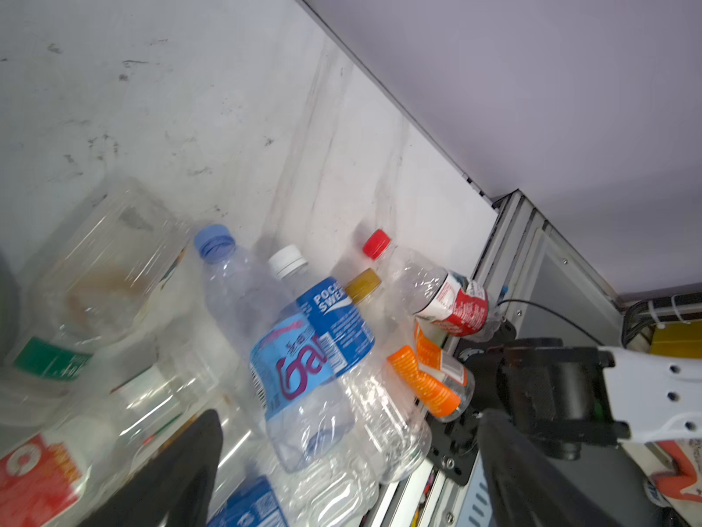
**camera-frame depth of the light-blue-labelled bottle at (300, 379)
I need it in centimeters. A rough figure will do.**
20

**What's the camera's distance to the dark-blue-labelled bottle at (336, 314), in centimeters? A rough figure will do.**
25

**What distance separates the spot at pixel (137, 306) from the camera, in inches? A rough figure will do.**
9

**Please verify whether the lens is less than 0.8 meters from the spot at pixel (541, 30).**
Yes

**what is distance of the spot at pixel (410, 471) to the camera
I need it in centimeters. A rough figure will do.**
25

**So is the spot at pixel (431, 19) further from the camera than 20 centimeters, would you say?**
Yes

